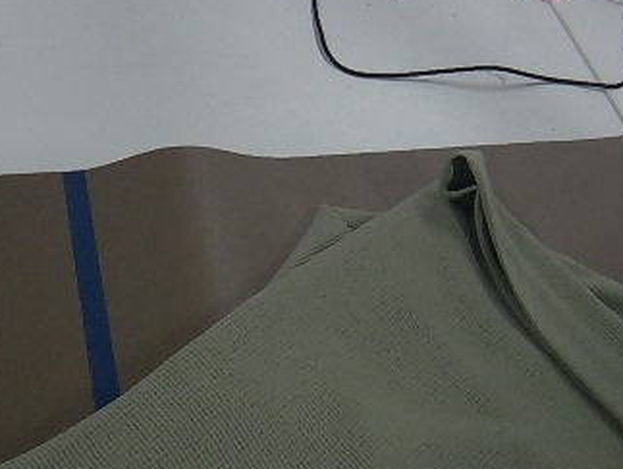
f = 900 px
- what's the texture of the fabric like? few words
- fine ribbed or woven texture
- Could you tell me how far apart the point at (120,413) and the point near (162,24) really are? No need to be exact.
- Roughly 39 cm.
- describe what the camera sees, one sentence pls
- A rumpled grey-green cloth lies over a brown surface with a blue stripe, with a white area behind it and a black cable across the top.
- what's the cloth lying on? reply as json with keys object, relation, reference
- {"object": "green cloth", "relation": "on", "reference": "brown surface"}
